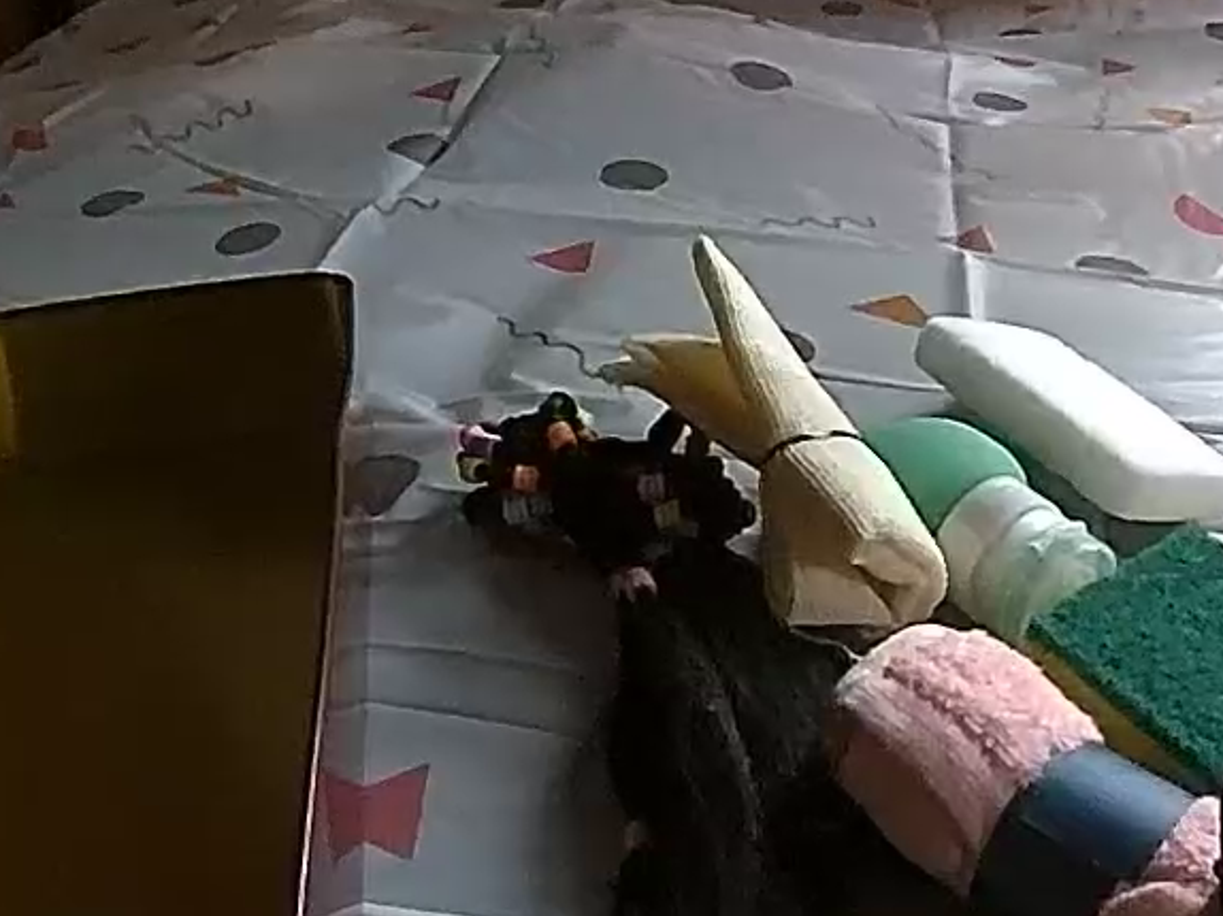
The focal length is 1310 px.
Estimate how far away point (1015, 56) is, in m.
0.77
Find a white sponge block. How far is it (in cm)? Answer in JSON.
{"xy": [1070, 418], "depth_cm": 36.1}
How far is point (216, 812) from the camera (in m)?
0.27
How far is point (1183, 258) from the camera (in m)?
0.53
